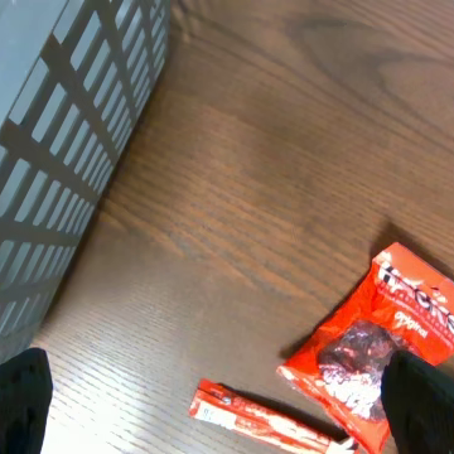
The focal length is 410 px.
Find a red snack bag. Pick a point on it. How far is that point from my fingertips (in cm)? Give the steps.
Where the fingertips would meet: at (209, 372), depth ≈ 9.5 cm
Red snack bag: at (407, 310), depth ≈ 34.8 cm
Forward = object depth - fingertip depth = 34.8 - 9.5 = 25.3 cm
Right of the fingertips ≈ 16.6 cm
Down from the fingertips ≈ 3.8 cm
Total distance = √(forward² + right² + down²) = √(25.3² + 16.6² + 3.8²) = 30.5 cm
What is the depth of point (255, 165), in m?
0.392
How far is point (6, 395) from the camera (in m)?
0.080
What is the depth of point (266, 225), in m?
0.385
